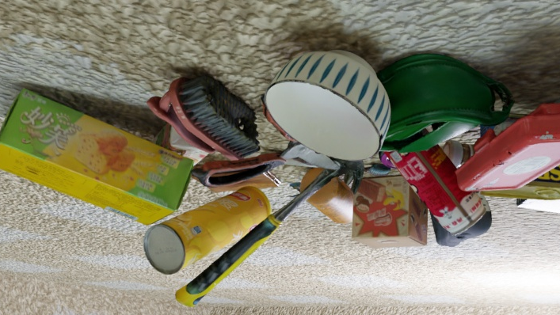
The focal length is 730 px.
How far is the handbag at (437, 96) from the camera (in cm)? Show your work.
Edge pixels: (390, 102), (513, 102)
True size across the line of sight: about 12.2 cm
Apparent size = 513 - 390 = 123 px
Depth = focal length * true size / apparent size = 730 * 12.2 / 123 = 72.4 cm
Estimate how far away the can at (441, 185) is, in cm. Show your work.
Edge pixels: (407, 152), (478, 235)
True size across the line of sight: about 12.2 cm
Apparent size = sqrt((478 - 407)^2 + (235 - 152)^2) = 109 px
Depth = focal length * true size / apparent size = 730 * 12.2 / 109 = 81.7 cm
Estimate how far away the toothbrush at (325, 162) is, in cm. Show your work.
Edge pixels: (265, 158), (389, 171)
True size across the line of sight: about 17.2 cm
Apparent size = sqrt((389 - 265)^2 + (171 - 158)^2) = 125 px
Depth = focal length * true size / apparent size = 730 * 17.2 / 125 = 100.4 cm
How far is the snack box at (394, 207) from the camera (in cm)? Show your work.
Edge pixels: (353, 212), (428, 212)
True size across the line of sight: about 11.3 cm
Apparent size = 428 - 353 = 75 px
Depth = focal length * true size / apparent size = 730 * 11.3 / 75 = 110.0 cm
